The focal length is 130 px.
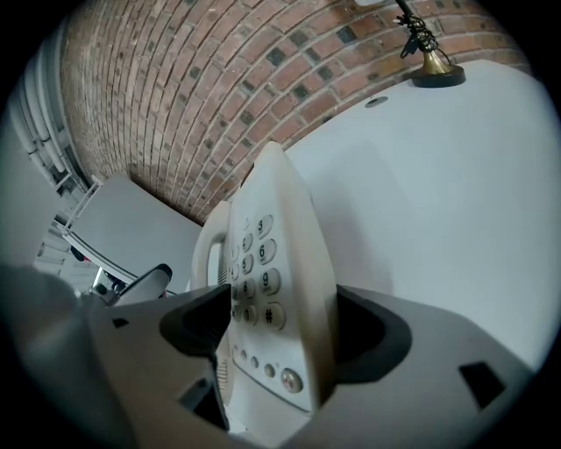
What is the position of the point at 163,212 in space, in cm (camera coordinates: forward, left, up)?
(69.5, 76.6, 6.6)

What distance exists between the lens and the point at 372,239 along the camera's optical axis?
109 mm

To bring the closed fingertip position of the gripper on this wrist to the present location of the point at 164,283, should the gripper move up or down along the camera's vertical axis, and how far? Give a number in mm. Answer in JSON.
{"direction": "down", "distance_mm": 21}

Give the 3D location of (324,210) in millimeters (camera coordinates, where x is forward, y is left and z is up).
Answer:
(171, -58, 17)

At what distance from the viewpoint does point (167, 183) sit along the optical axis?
2.128ft

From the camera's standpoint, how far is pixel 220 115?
1.128ft

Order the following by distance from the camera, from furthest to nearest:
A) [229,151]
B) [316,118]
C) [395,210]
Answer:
[229,151], [316,118], [395,210]

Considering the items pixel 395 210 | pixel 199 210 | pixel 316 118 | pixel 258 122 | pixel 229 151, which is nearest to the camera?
pixel 395 210

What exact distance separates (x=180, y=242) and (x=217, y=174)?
528 millimetres

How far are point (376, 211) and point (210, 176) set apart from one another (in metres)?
0.665

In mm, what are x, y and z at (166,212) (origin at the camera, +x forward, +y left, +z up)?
(708, 754, 67)

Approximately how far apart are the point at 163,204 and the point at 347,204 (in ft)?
3.384

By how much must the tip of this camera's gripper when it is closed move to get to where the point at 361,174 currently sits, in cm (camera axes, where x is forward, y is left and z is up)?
(4.6, -11.2, 11.7)

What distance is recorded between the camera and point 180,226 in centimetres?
75.6

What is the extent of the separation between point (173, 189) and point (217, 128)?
560 mm

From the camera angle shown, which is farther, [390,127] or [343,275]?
[390,127]

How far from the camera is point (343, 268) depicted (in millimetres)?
116

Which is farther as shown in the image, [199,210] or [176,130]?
[199,210]

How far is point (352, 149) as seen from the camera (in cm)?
18.6

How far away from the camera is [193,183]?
2.056 feet

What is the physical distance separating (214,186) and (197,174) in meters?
0.103

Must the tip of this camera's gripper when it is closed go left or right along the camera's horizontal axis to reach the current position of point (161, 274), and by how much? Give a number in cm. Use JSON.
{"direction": "left", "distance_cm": 14.0}

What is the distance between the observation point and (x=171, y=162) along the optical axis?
0.519 metres

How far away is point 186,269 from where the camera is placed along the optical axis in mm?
699

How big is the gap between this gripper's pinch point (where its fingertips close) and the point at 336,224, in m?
0.095

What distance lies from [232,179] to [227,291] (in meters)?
0.583

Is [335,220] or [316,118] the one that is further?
[316,118]
